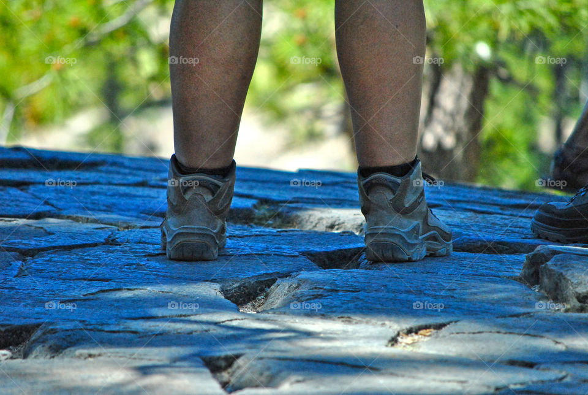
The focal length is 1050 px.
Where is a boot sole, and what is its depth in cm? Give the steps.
Pixel: (406, 247)
Endpoints: (365, 248), (452, 246)
Size in the image = sqrt((452 - 365)**2 + (248 - 246)**2) = 87 px
Actual size ~ 13.9 cm
Depth = focal length * actual size / size in the image = 1050 * 13.9 / 87 = 167.8 cm
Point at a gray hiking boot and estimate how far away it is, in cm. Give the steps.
Pixel: (195, 214)
Endpoints: (188, 259), (203, 173)
Size in the image = sqrt((203 - 188)**2 + (259 - 173)**2) = 87 px
Actual size ~ 14.0 cm
Depth = focal length * actual size / size in the image = 1050 * 14.0 / 87 = 169.0 cm
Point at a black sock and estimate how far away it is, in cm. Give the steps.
Pixel: (390, 169)
Endpoints: (359, 173), (416, 165)
Size in the image = sqrt((416 - 359)**2 + (173 - 165)**2) = 58 px
Actual size ~ 9.1 cm
Depth = focal length * actual size / size in the image = 1050 * 9.1 / 58 = 164.7 cm
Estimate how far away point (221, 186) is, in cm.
169.4
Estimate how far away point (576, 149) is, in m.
2.10
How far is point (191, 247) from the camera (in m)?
1.68
